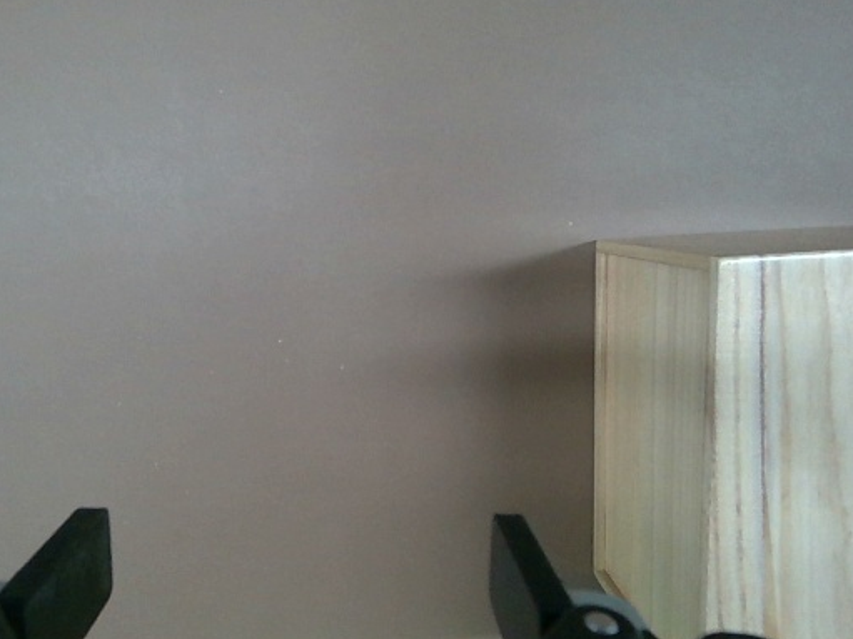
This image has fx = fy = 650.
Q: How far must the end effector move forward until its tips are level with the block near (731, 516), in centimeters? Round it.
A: approx. 26 cm
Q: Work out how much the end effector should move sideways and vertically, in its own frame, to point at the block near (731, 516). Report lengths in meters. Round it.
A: right by 0.27 m and down by 0.10 m
